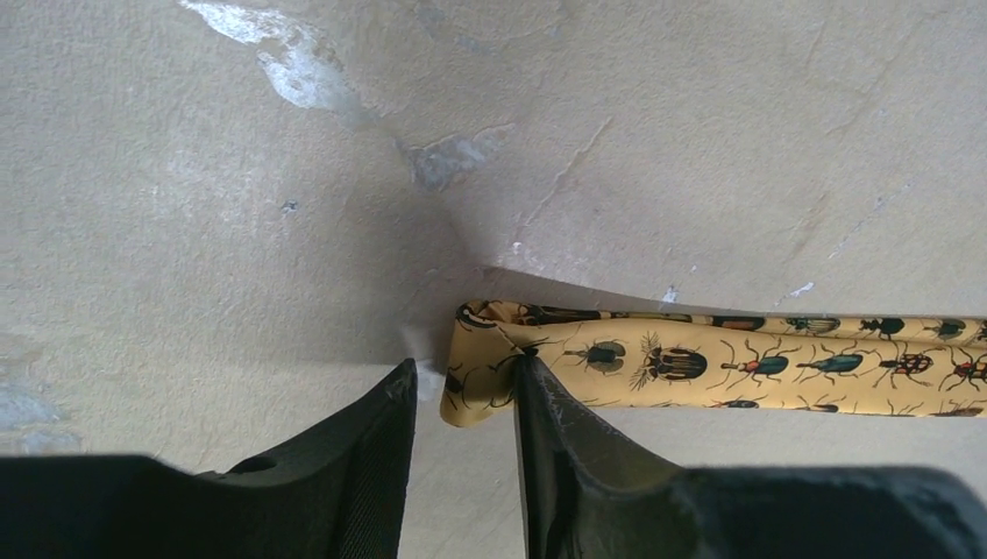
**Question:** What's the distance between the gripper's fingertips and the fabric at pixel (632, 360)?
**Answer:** 5.5 centimetres.

